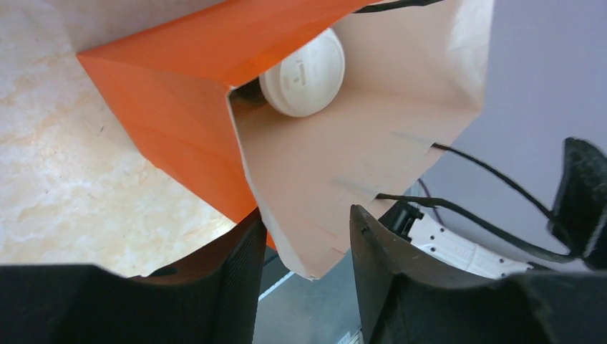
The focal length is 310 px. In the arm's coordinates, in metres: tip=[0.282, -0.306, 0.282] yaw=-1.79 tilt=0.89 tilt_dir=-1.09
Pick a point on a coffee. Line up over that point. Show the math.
Coffee: at (302, 72)
Where the gripper would land: (138, 128)
Offset right in the image ≈ 0.105 m
Offset up in the image ≈ 0.059 m
Image right, in the arm's axes = (cos(yaw), sin(yaw)) = (cos(-1.79), sin(-1.79)) = (-0.217, -0.976)
Image up, in the arm's axes = (-sin(yaw), cos(yaw)) = (0.976, -0.217)
Move = offset right × image right + offset up × image up = 0.105 × (-0.217, -0.976) + 0.059 × (0.976, -0.217) = (0.035, -0.115) m
Target = tip + move = (0.282, -0.306) + (0.035, -0.115) = (0.317, -0.421) m
Distance to move = √(0.035² + (-0.115)²) = 0.120 m
Lined up to begin with (within 0.02 m)? 0.120 ≥ 0.02, so no
